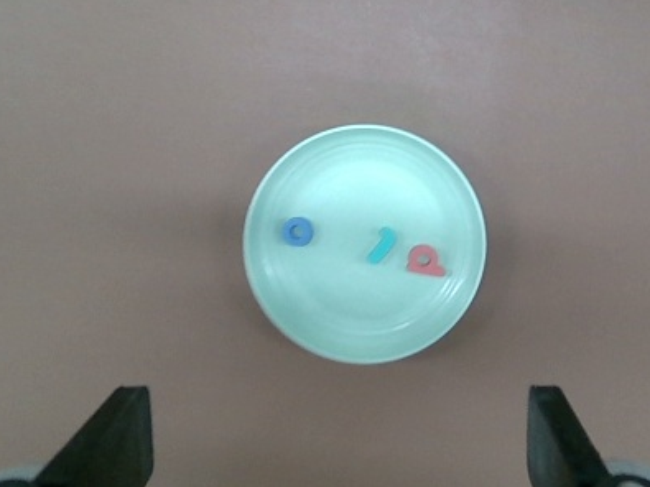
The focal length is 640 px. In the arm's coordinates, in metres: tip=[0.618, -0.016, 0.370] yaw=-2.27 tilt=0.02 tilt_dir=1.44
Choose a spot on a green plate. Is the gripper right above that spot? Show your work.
Green plate: pixel (344, 316)
Going straight down, the gripper lands at: (378, 188)
Gap right in the image ~ -0.030 m
Gap up in the image ~ -0.109 m
Image right, in the arm's axes = (cos(yaw), sin(yaw)) = (cos(-2.27), sin(-2.27)) = (-0.644, -0.765)
Image up, in the arm's axes = (-sin(yaw), cos(yaw)) = (0.765, -0.644)
Move = gap right * image right + gap up * image up = -0.030 * (-0.644, -0.765) + (-0.109) * (0.765, -0.644) = (-0.064, 0.093) m
Target = tip + move = (0.618, -0.016) + (-0.064, 0.093) = (0.554, 0.077) m
Distance to move = sqrt((-0.064)**2 + 0.093**2) = 0.113 m
Lined up (within 0.02 m)? 0.113 >= 0.02, so no
